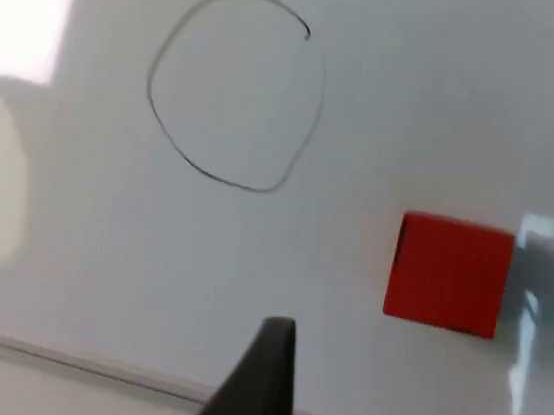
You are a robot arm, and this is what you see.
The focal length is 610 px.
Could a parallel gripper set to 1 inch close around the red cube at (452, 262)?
no
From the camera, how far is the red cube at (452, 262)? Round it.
Roughly 0.28 metres from the viewpoint.
